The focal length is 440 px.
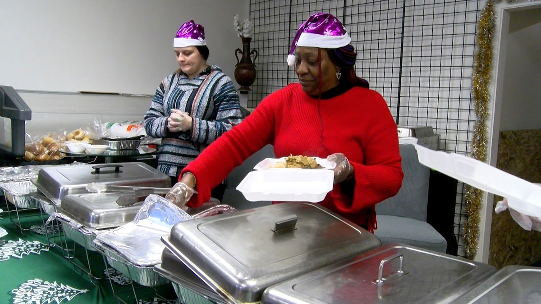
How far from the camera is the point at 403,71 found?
3.09m

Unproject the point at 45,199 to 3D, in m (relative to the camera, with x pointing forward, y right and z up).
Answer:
(1.32, -0.68, -0.14)

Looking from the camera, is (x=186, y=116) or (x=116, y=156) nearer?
(x=186, y=116)

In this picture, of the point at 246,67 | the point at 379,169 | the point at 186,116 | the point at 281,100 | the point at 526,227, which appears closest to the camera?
the point at 526,227

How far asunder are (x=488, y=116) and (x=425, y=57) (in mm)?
583

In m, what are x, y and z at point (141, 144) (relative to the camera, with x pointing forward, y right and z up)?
(2.59, -0.76, 0.05)

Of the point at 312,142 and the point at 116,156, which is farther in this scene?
the point at 116,156

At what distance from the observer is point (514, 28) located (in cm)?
280

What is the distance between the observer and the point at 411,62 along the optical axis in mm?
3049

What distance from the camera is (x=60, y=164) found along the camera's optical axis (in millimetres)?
2158

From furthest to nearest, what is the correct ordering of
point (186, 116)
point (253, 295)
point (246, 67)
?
1. point (246, 67)
2. point (186, 116)
3. point (253, 295)

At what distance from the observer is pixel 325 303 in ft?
2.02

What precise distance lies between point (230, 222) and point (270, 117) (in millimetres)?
518

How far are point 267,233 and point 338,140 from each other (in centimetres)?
43

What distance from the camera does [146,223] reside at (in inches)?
40.9

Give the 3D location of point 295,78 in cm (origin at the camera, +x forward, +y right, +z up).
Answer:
(378, 22, 64)

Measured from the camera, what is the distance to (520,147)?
10.1 ft

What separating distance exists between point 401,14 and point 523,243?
1.88 meters

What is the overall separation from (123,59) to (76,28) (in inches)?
15.1

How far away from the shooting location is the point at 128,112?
10.3 feet

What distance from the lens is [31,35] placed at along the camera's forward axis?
107 inches

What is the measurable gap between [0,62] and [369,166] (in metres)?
2.48
